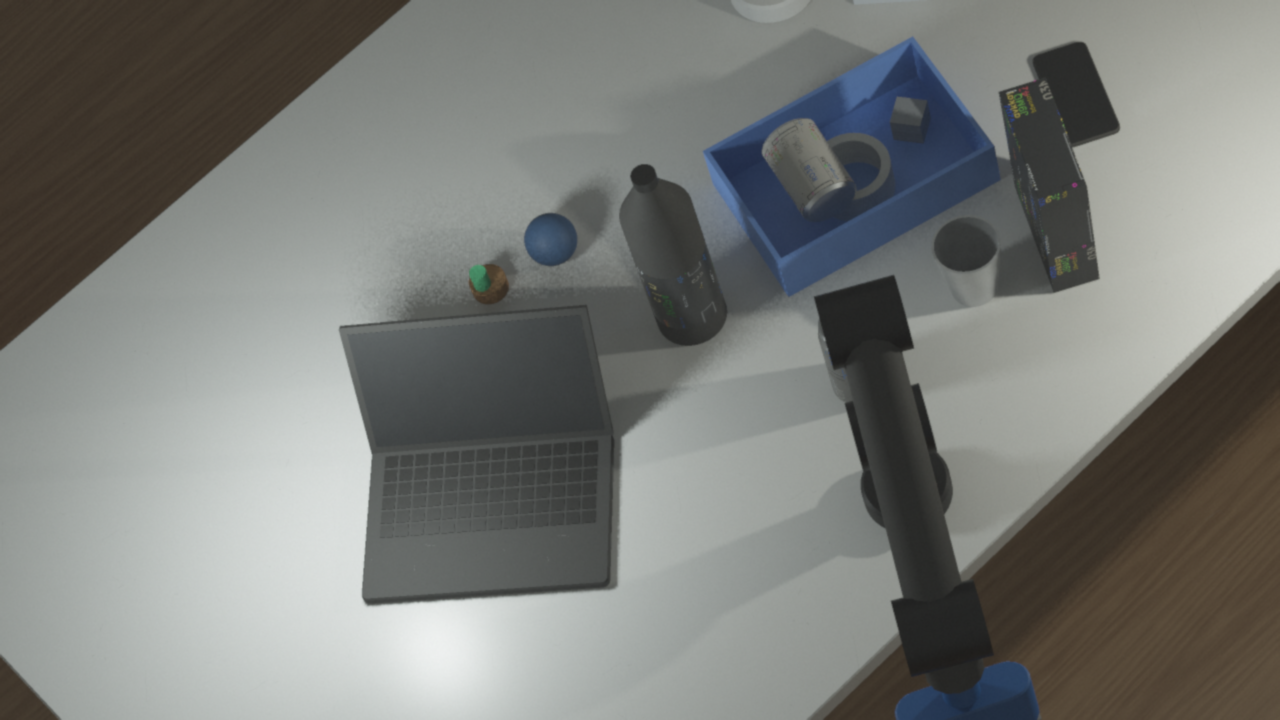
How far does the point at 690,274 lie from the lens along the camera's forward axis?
3.746m

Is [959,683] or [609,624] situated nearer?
[959,683]

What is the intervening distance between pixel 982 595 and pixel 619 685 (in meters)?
1.028

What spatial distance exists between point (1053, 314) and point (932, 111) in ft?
1.108

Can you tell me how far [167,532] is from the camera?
388.2 centimetres

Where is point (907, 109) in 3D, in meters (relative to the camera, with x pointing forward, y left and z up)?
(3.934, -0.331, 0.310)

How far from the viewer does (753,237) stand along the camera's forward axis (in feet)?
12.784

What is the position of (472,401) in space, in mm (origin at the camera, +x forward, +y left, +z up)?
(3807, 201, -50)

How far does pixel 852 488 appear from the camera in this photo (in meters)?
3.727

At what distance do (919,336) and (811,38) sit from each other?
0.475 meters

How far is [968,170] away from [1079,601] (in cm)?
90.0

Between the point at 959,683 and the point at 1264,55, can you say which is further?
the point at 1264,55

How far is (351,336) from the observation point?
3771mm

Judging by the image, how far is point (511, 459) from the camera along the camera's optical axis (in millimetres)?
3824

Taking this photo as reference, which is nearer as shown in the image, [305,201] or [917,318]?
[917,318]

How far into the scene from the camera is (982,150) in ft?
12.604

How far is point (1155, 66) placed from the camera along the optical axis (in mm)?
3945
